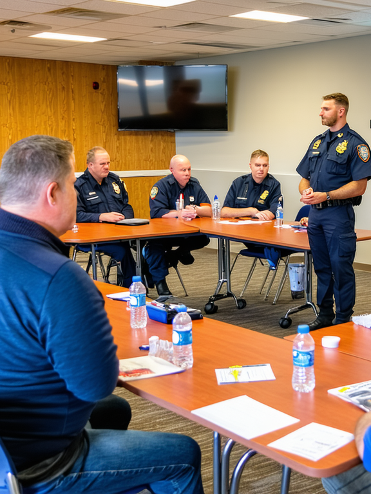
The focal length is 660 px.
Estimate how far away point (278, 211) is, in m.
5.980
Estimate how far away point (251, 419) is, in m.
1.811
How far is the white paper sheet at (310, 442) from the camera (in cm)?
166.3
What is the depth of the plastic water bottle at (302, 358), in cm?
204.1
